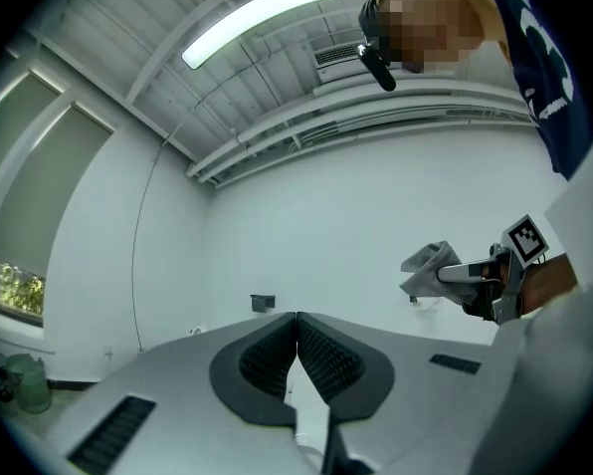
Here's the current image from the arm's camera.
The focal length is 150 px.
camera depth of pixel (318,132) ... 1.511 metres
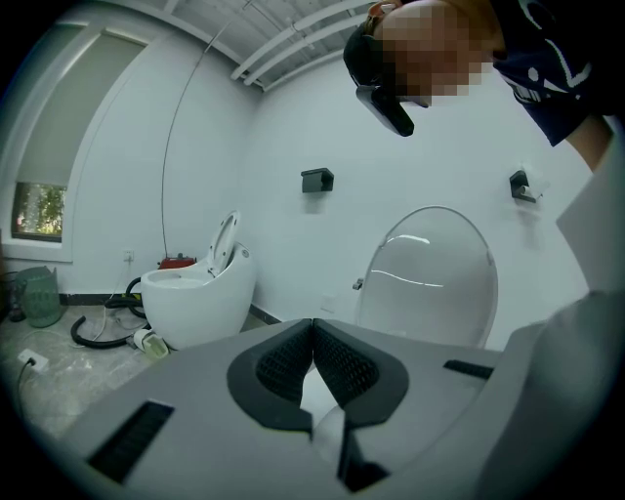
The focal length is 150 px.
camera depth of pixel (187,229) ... 1.194 metres
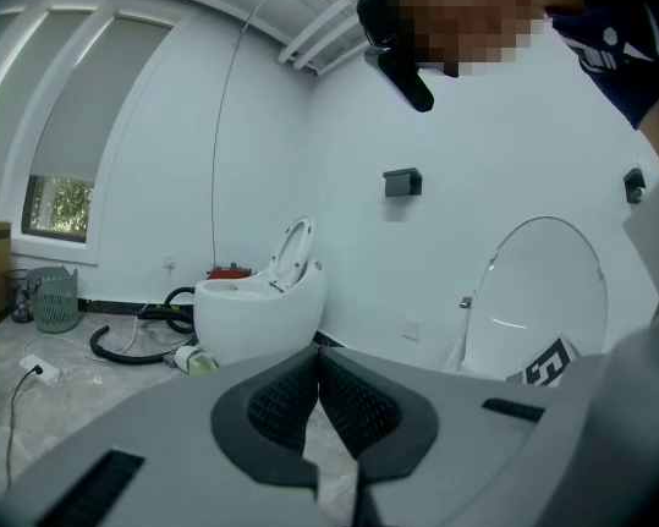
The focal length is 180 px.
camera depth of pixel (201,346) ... 0.754 metres
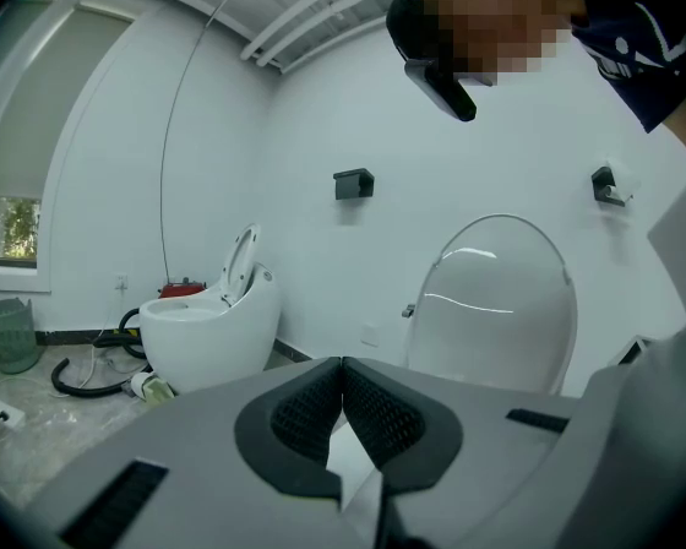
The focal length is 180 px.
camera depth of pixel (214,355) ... 0.676 metres
